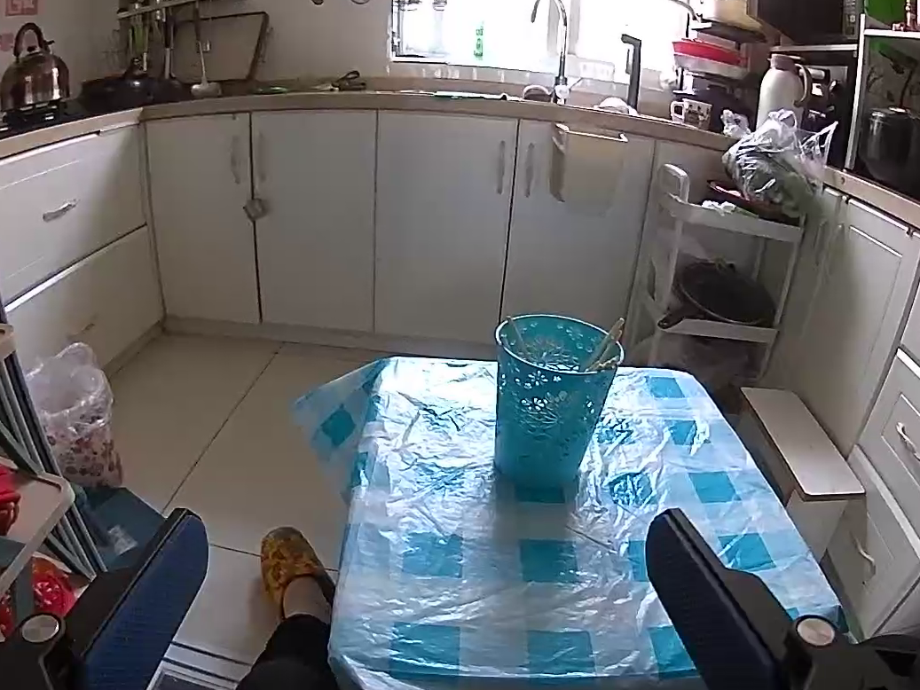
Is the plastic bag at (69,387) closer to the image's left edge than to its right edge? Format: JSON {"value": "yes"}
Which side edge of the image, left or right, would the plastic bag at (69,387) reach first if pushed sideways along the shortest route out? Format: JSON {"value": "left"}
